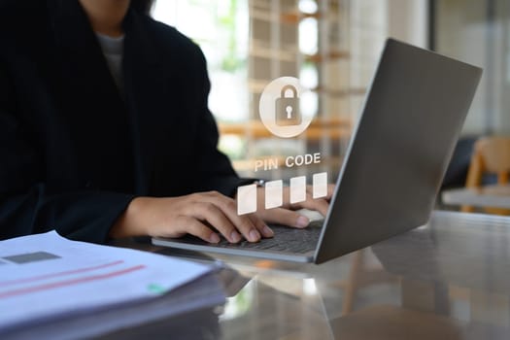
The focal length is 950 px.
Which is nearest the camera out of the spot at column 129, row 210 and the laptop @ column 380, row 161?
the laptop @ column 380, row 161
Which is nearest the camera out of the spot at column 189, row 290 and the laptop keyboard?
the spot at column 189, row 290
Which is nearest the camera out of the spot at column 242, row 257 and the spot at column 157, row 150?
the spot at column 242, row 257
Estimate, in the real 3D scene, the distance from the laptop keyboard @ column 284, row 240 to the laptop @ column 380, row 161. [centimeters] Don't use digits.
nineteen centimetres
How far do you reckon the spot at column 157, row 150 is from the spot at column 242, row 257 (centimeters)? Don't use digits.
fifty-eight centimetres
